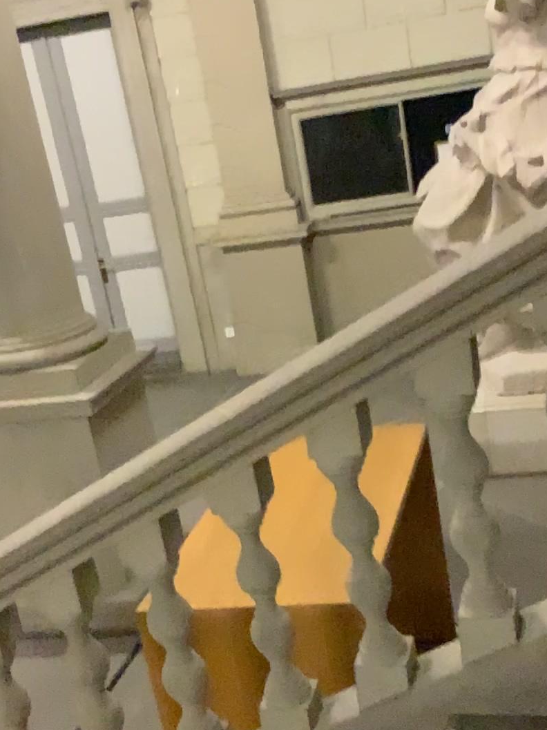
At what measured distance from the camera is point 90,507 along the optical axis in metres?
2.70

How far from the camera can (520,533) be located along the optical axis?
8.22ft

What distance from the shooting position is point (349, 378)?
242 cm

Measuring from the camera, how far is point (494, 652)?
2.57 metres

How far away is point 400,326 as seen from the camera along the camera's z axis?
2.37 meters

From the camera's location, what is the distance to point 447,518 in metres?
2.54

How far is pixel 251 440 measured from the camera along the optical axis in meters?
2.53

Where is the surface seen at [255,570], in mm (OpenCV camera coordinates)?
(-43, 505, 2699)

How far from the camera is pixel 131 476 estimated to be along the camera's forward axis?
269cm

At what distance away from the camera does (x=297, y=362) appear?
2544mm

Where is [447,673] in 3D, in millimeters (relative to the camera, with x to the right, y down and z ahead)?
(419, 743, 2617)
